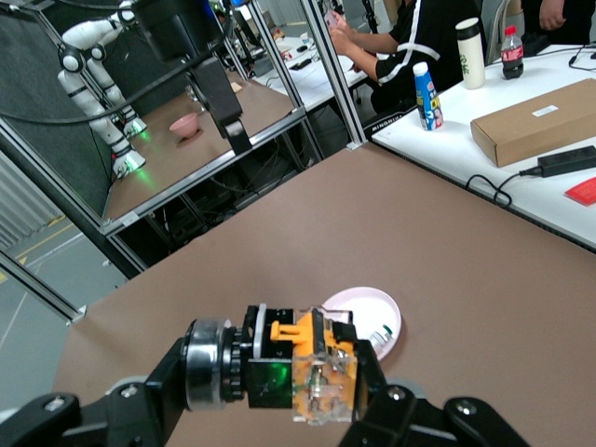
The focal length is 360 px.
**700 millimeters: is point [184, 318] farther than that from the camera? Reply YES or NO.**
YES

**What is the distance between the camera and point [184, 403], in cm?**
roughly 13.8 centimeters

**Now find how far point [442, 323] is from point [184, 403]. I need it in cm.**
roughly 60.3 centimeters

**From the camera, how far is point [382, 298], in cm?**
roughly 73.0 centimeters

